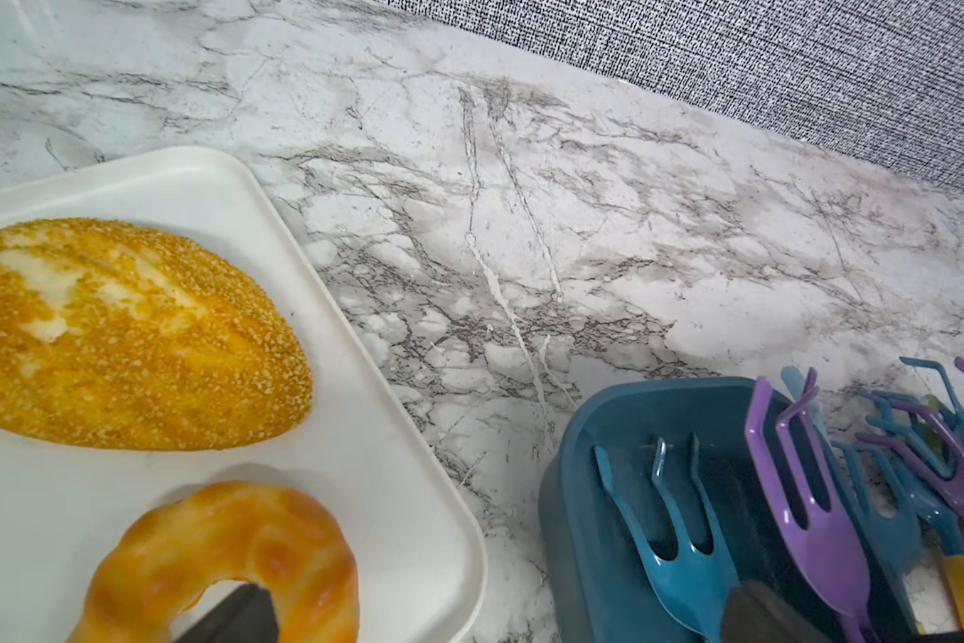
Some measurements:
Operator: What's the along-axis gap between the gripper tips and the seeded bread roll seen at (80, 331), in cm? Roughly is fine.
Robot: 10cm.
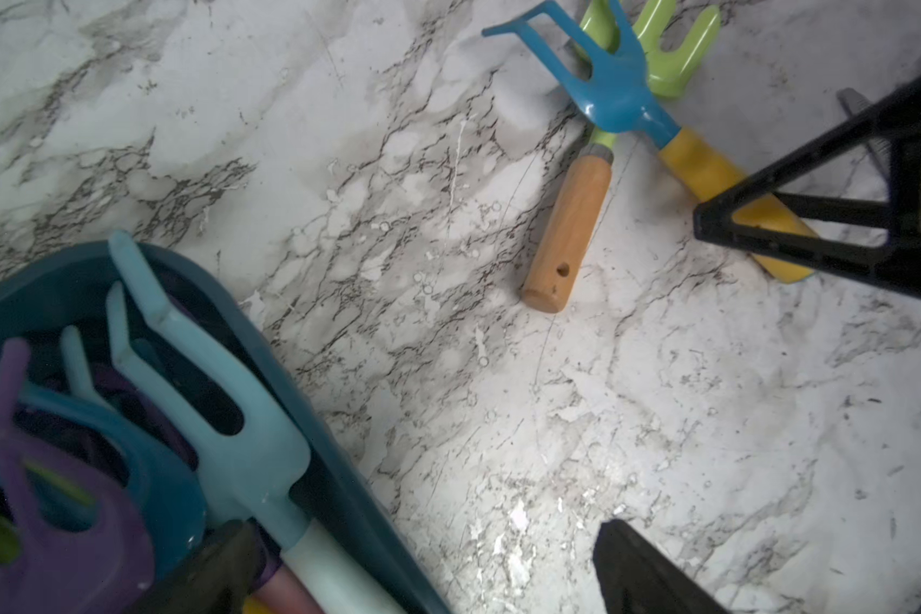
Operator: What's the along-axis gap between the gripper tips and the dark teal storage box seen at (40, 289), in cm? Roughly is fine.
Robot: 5cm.
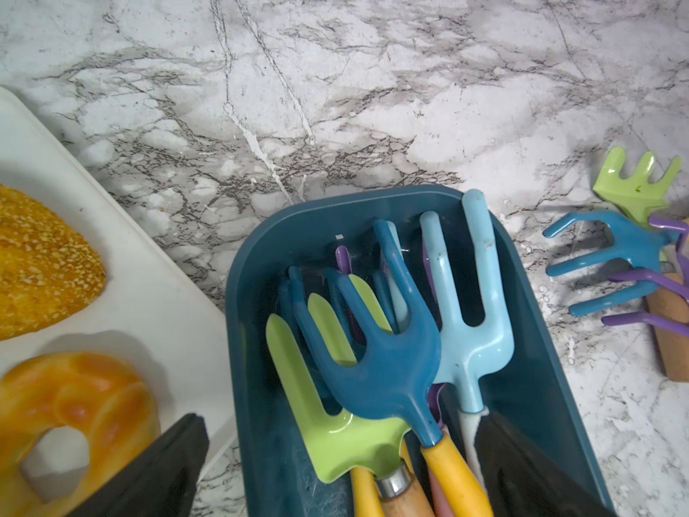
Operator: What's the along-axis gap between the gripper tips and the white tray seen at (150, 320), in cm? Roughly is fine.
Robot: 9cm.
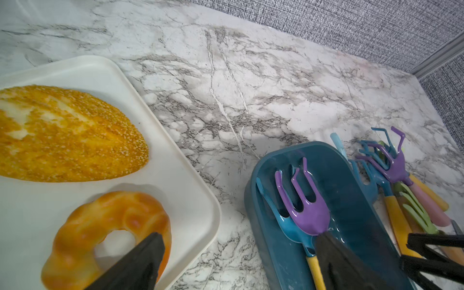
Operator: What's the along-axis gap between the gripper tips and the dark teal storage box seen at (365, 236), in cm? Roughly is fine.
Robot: 8cm.
